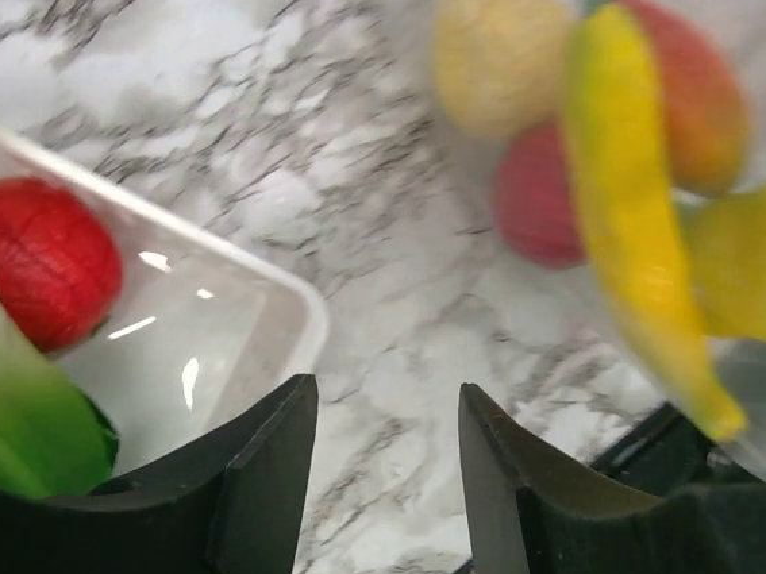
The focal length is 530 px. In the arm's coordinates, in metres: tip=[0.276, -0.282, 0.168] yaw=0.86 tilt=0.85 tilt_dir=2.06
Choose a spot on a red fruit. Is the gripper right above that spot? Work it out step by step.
Red fruit: pixel (53, 255)
Spot straight below the gripper: (290, 337)
Gap right in the picture: about -0.097 m
Gap up in the picture: about 0.042 m
Picture right, in the arm's axes = (cos(yaw), sin(yaw)) = (cos(0.86), sin(0.86)) = (0.652, 0.758)
Picture up, in the arm's axes = (-sin(yaw), cos(yaw)) = (-0.758, 0.652)
Move = gap right * picture right + gap up * picture up = -0.097 * (0.652, 0.758) + 0.042 * (-0.758, 0.652) = (-0.095, -0.046) m
New position = tip + move = (0.276, -0.282) + (-0.095, -0.046) = (0.181, -0.328) m
Distance to move = sqrt((-0.095)^2 + (-0.046)^2) = 0.106 m
Lined up (within 0.02 m)? 0.106 >= 0.02, so no
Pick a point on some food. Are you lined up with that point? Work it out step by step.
Food: pixel (611, 114)
Spot straight below the gripper: (290, 337)
Gap right in the picture: about 0.085 m
Gap up in the picture: about 0.087 m
Picture right, in the arm's axes = (cos(yaw), sin(yaw)) = (cos(0.86), sin(0.86)) = (0.652, 0.758)
Picture up, in the arm's axes = (-sin(yaw), cos(yaw)) = (-0.758, 0.652)
Move = gap right * picture right + gap up * picture up = 0.085 * (0.652, 0.758) + 0.087 * (-0.758, 0.652) = (-0.011, 0.121) m
New position = tip + move = (0.276, -0.282) + (-0.011, 0.121) = (0.265, -0.161) m
Distance to move = sqrt((-0.011)^2 + 0.121^2) = 0.121 m
Lined up (within 0.02 m)? 0.121 >= 0.02, so no
